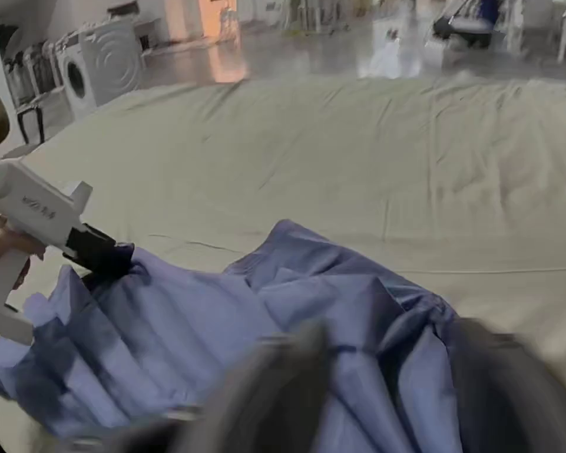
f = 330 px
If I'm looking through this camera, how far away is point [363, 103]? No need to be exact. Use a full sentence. The camera's distance to point [363, 103] comes out to 0.7 m.
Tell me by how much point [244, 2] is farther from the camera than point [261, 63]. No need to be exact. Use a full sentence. The depth offset of point [244, 2] relative to point [261, 63] is 2.6 m.
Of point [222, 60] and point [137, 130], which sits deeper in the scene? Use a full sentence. From the camera's viewpoint, the farther of point [222, 60] and point [137, 130] is point [222, 60].
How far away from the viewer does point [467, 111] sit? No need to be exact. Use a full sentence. Point [467, 111] is at a depth of 0.6 m.
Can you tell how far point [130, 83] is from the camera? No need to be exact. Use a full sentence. From the look of it, point [130, 83] is 2.7 m from the camera.
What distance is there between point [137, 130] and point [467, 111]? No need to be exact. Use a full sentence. The Euclidean distance from point [137, 130] to point [467, 111] measures 0.9 m.
